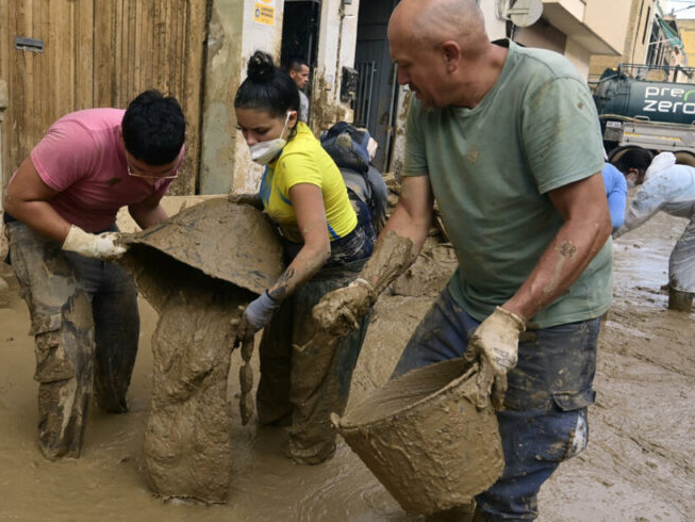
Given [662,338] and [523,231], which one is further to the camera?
[662,338]

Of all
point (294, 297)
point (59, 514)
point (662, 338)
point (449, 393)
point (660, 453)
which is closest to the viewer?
point (449, 393)

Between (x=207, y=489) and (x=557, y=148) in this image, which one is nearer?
(x=557, y=148)

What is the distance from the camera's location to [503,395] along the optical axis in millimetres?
1834

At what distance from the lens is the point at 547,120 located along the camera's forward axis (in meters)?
1.81

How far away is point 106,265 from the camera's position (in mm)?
2936

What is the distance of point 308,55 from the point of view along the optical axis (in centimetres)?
790

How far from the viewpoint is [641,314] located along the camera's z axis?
242 inches

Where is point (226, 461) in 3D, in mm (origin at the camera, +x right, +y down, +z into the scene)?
(-432, 715, 2513)

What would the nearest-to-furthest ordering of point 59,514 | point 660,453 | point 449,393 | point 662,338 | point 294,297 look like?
point 449,393, point 59,514, point 294,297, point 660,453, point 662,338

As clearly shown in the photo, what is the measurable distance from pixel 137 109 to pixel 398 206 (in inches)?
37.8

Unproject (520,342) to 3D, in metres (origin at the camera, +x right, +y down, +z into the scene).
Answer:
(0.48, 0.23, 2.04)

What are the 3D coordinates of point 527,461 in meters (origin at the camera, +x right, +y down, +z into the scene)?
(0.51, 0.57, 2.06)

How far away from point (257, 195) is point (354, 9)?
232 inches

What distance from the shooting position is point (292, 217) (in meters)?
2.66

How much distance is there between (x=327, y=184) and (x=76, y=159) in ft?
2.99

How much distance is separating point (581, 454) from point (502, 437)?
5.06 ft

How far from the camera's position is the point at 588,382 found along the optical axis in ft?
6.83

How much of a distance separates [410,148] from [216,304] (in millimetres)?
955

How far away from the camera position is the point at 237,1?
20.0ft

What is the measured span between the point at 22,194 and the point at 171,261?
23.9 inches

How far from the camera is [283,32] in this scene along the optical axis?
7.94m

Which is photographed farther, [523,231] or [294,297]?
[294,297]
